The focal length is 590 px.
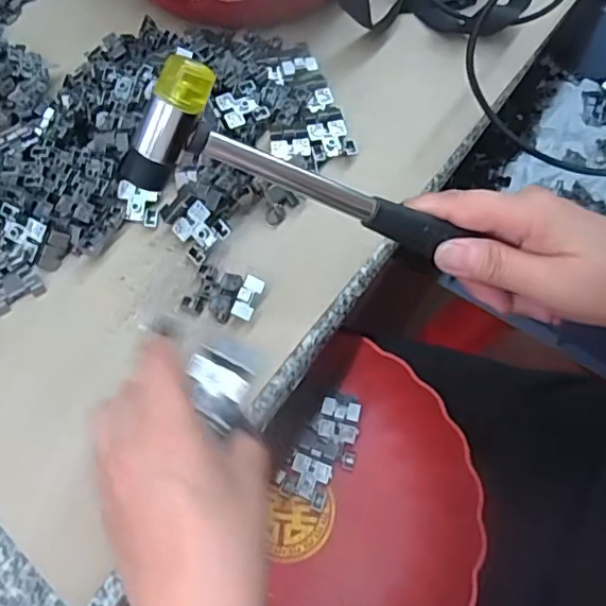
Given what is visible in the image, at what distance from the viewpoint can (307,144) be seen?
16.38 inches

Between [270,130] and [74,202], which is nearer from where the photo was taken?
[74,202]

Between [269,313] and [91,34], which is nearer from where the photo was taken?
[269,313]

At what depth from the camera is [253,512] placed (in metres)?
0.274

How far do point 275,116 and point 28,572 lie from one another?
32.1cm

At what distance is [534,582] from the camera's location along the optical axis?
390mm

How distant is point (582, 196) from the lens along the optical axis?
2.350ft

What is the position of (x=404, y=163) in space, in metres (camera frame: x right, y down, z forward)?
(0.074, -0.104, 0.436)

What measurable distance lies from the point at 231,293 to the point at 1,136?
19.8 centimetres

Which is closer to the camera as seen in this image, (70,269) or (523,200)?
(523,200)

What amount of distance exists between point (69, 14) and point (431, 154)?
1.186 feet

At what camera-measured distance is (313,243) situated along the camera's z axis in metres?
0.405

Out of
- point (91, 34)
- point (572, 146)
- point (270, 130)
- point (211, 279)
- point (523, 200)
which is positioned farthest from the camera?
point (572, 146)

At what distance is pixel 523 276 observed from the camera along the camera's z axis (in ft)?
0.961

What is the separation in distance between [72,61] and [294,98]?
0.248m

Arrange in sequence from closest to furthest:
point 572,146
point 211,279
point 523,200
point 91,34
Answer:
point 523,200 → point 211,279 → point 91,34 → point 572,146

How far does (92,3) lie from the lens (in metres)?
0.508

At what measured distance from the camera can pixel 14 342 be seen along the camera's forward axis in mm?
352

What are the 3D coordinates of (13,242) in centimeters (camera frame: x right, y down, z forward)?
(-18.9, -3.9, 36.5)

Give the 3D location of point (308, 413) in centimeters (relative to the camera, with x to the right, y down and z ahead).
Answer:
(0.2, 8.4, 48.9)

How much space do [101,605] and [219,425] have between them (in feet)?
0.326

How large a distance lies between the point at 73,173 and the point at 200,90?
170mm

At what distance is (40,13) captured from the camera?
498 millimetres
